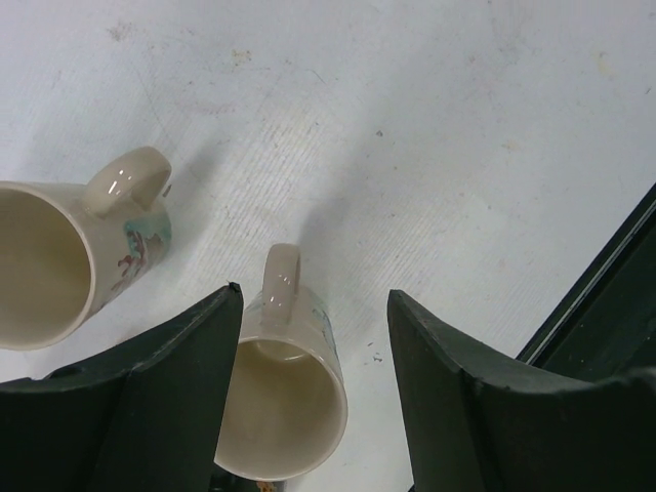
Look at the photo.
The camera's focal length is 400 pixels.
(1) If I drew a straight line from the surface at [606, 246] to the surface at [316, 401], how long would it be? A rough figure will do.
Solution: 29 centimetres
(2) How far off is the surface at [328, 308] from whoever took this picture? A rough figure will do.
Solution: 36 centimetres
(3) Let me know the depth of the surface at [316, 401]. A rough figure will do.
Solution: 27 centimetres
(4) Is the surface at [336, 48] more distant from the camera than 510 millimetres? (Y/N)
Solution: N
